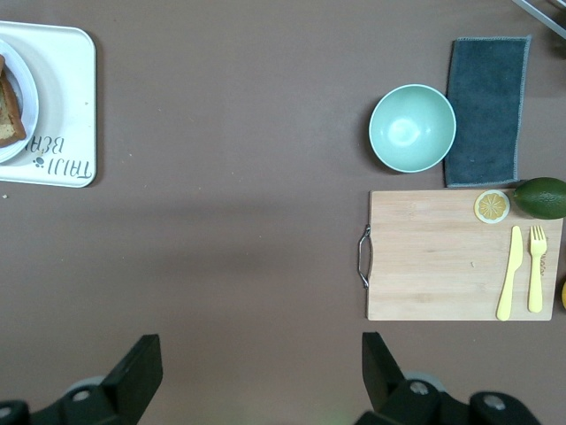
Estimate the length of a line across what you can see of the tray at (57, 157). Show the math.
Physical span ≈ 26.7 cm
Edge pixels: (48, 26), (48, 184)
Span in pixels = 184 − 26 = 158 px
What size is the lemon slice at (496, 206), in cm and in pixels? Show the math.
Physical span ≈ 6.0 cm
Edge pixels: (474, 206), (509, 206)
Span in pixels = 509 − 474 = 35 px
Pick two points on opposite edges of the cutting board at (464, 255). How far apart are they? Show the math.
Physical span ≈ 23.7 cm
Edge pixels: (464, 189), (464, 320)
Span in pixels = 320 − 189 = 131 px
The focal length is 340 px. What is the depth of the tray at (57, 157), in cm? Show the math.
Depth = focal length × physical span / span in pixels = 340 × 26.7 / 158 = 57.5 cm
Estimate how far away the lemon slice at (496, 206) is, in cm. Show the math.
Depth = focal length × physical span / span in pixels = 340 × 6.0 / 35 = 58.3 cm
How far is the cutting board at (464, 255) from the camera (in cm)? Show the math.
Depth = focal length × physical span / span in pixels = 340 × 23.7 / 131 = 61.5 cm
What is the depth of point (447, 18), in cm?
54.9
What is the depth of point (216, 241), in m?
0.62
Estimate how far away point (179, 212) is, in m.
0.61
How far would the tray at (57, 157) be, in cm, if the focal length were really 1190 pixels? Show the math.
Depth = focal length × physical span / span in pixels = 1190 × 26.7 / 158 = 201.1 cm
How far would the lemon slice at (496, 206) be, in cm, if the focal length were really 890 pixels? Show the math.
Depth = focal length × physical span / span in pixels = 890 × 6.0 / 35 = 152.6 cm
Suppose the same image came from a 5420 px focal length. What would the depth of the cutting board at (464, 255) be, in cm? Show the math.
Depth = focal length × physical span / span in pixels = 5420 × 23.7 / 131 = 980.6 cm
